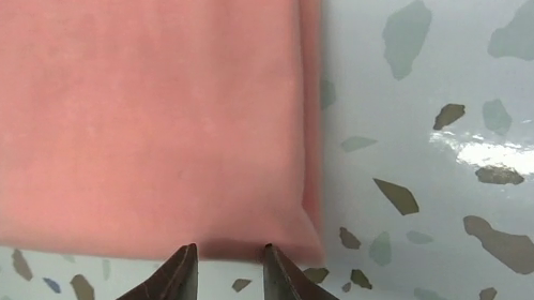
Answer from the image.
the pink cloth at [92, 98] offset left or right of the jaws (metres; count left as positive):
+0.052
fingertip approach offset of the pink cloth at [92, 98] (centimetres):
5.0
